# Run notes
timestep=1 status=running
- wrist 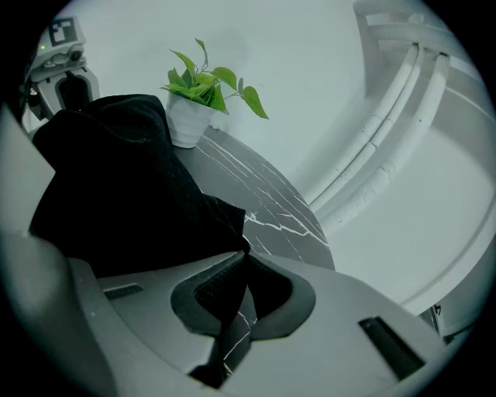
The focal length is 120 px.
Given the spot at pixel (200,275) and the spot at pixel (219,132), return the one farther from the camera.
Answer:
The spot at pixel (219,132)
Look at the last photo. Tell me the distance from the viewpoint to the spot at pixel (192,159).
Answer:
0.215 m
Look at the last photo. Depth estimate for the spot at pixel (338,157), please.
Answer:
0.472 m
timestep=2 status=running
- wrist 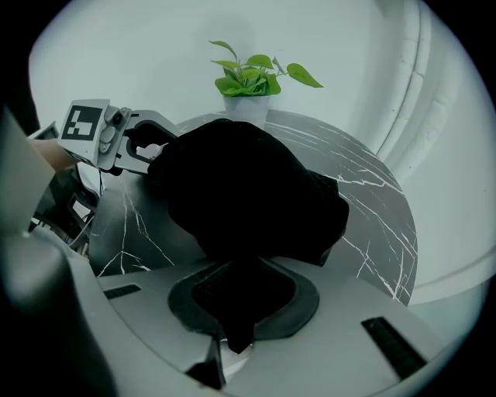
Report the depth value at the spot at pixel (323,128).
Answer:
0.345 m
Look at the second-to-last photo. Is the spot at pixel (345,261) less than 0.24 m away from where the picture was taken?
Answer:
No
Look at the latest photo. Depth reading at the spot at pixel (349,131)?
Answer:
0.592 m
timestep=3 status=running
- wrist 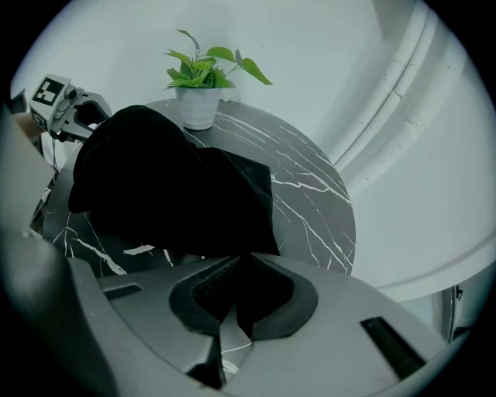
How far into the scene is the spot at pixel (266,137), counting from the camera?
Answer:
0.309 m
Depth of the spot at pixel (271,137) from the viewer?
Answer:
0.315 m
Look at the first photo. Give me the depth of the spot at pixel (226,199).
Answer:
0.183 m
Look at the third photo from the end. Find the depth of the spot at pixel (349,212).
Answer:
0.395 m
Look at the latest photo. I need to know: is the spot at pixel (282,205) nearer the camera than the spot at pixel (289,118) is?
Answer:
Yes
